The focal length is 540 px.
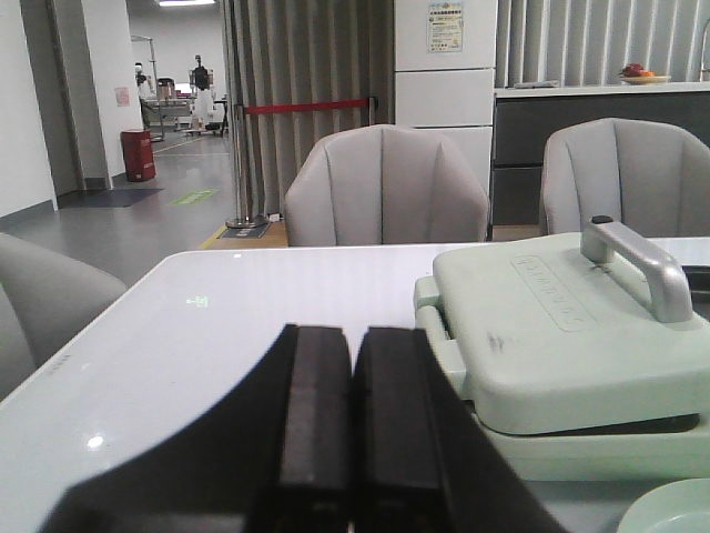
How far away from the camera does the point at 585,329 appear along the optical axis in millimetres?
374

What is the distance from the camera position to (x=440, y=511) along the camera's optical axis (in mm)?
68

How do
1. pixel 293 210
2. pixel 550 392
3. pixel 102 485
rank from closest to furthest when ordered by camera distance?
pixel 102 485
pixel 550 392
pixel 293 210

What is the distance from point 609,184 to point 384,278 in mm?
828

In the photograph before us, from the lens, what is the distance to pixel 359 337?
617 mm

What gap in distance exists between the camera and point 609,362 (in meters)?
0.338

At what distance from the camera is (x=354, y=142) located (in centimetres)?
135.6

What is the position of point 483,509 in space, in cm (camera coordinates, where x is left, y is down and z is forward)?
(-1.5, 3.2, 6.5)

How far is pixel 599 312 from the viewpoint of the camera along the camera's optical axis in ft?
1.281

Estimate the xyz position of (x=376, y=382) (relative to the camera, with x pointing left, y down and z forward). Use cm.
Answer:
(-0.3, 2.3, 9.1)

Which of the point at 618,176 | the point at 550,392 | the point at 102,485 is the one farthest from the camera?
the point at 618,176

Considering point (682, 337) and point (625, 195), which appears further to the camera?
point (625, 195)

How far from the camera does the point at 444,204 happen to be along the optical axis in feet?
4.338

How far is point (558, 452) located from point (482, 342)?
0.269ft

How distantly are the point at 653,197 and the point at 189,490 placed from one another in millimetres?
1484

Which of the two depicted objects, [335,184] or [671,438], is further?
[335,184]

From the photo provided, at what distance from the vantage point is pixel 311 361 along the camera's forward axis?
0.323 feet

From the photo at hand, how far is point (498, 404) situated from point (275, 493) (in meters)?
0.292

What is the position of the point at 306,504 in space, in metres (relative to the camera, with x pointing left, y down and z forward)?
(0.006, 0.033, 0.069)

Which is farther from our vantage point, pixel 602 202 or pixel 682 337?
pixel 602 202

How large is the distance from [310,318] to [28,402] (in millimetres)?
301

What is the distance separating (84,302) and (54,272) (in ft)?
0.178

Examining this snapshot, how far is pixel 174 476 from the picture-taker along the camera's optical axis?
0.064 meters
